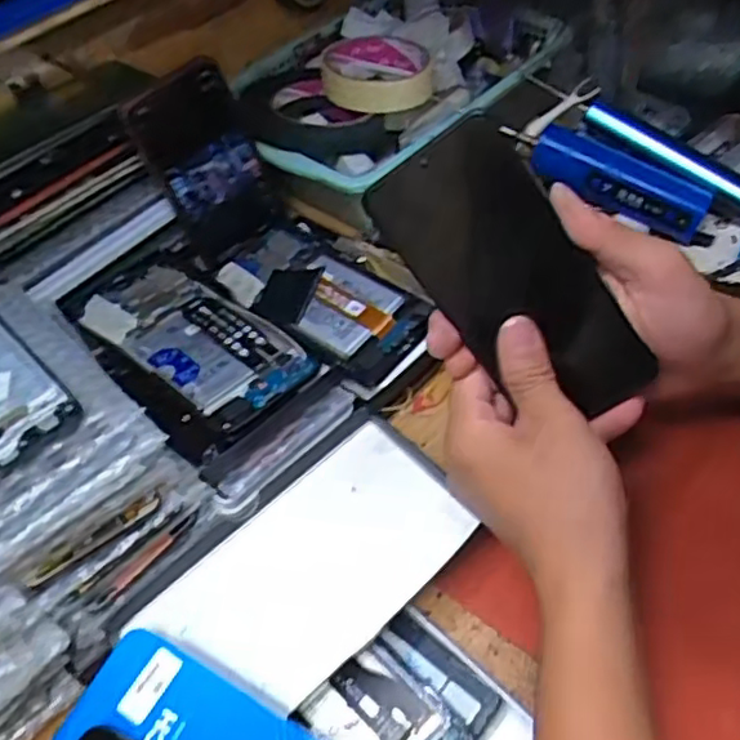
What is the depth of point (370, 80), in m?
0.598
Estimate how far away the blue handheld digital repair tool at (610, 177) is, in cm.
55.7
